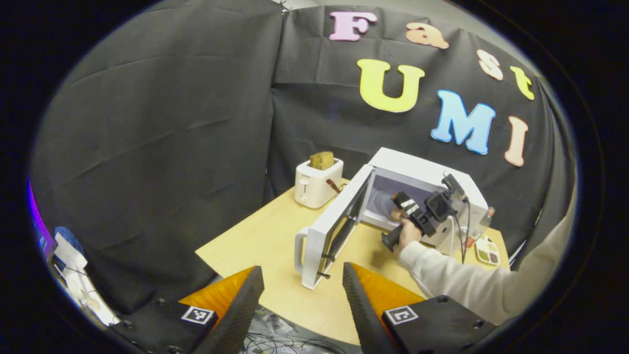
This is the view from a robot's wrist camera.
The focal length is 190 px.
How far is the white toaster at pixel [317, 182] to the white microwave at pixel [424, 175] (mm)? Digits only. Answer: 387
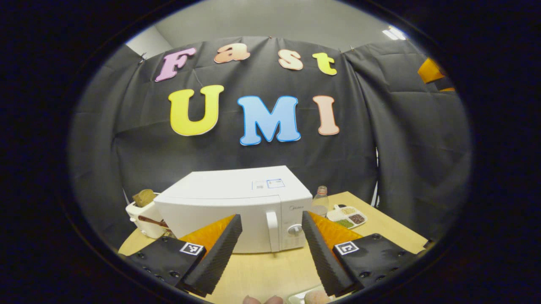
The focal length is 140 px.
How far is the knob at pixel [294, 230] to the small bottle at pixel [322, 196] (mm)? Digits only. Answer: 149
